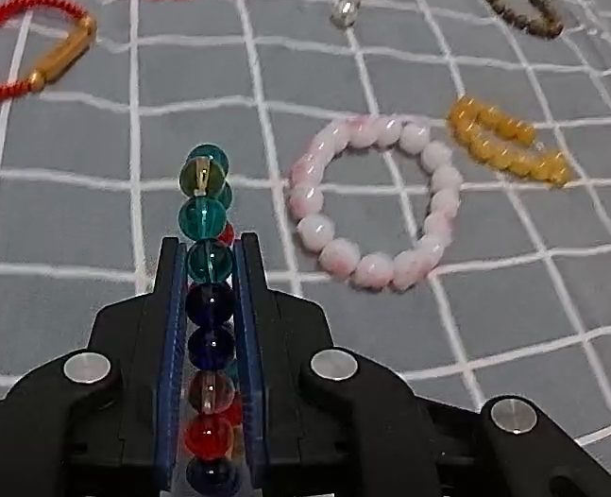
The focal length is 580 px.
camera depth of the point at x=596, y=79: 12 inches
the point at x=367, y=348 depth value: 7 inches
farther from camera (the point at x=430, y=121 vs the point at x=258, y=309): the point at x=430, y=121
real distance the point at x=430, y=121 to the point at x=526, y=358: 4 inches
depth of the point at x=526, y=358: 7 inches
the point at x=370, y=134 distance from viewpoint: 9 inches
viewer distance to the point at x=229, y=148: 8 inches
